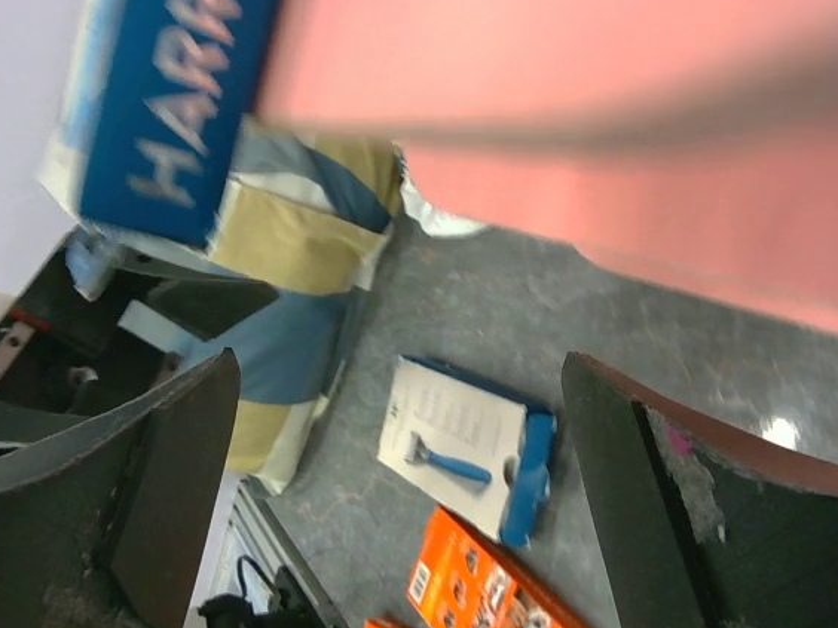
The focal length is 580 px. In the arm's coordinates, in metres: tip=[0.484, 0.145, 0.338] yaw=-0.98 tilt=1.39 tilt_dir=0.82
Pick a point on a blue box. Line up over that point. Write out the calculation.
Blue box: pixel (180, 77)
Spot straight below the gripper: (831, 456)
Offset right in the image ≈ 0.010 m, after correcting for the viewing angle (in raw pixels, the point is left of the landing spot)
Offset up in the image ≈ 0.050 m
Image right, in the arm's axes = (cos(yaw), sin(yaw)) = (cos(-0.98), sin(-0.98)) = (0.557, -0.830)
Image up, in the arm's axes = (-sin(yaw), cos(yaw)) = (0.830, 0.557)
Move = offset right · image right + offset up · image up = 0.010 · (0.557, -0.830) + 0.050 · (0.830, 0.557) = (0.047, 0.020) m
Goal = tip + move = (0.484, 0.145) + (0.047, 0.020) = (0.531, 0.165) m
Length of the move = √(0.047² + 0.020²) = 0.051 m
Lined up before moving (within 0.02 m)? 0.051 ≥ 0.02, so no
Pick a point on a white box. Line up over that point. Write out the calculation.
White box: pixel (462, 441)
Spot straight below the gripper: (831, 456)
Offset right in the image ≈ -0.278 m
Offset up in the image ≈ 0.041 m
Image right, in the arm's axes = (cos(yaw), sin(yaw)) = (cos(-0.98), sin(-0.98)) = (0.557, -0.830)
Image up, in the arm's axes = (-sin(yaw), cos(yaw)) = (0.830, 0.557)
Move = offset right · image right + offset up · image up = -0.278 · (0.557, -0.830) + 0.041 · (0.830, 0.557) = (-0.121, 0.254) m
Goal = tip + move = (0.484, 0.145) + (-0.121, 0.254) = (0.363, 0.399) m
Length of the move = √((-0.121)² + 0.254²) = 0.281 m
Lined up before moving (within 0.02 m)? 0.281 ≥ 0.02, so no
